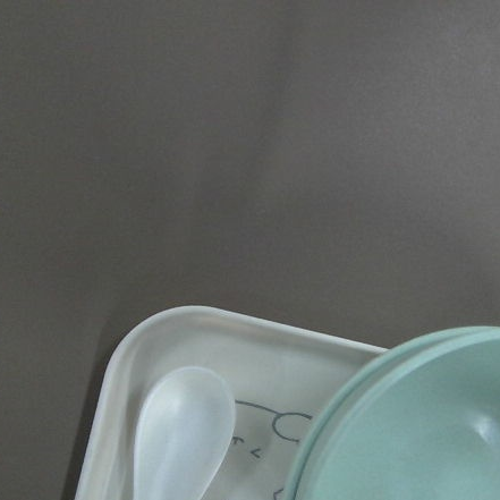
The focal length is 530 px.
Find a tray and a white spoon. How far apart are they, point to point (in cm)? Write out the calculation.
Tray: pixel (120, 396), depth ≈ 20.9 cm
White spoon: pixel (183, 455), depth ≈ 20.3 cm
Gap in the image plane ≈ 3.3 cm
Depth gap = 20.9 - 20.3 = 0.6 cm
Distance = √(gap in the image plane² + depth gap²) = √(3.3² + 0.6²) = 3.4 cm
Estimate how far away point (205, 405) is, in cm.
19.9
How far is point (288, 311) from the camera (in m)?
0.22
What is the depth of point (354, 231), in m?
0.22
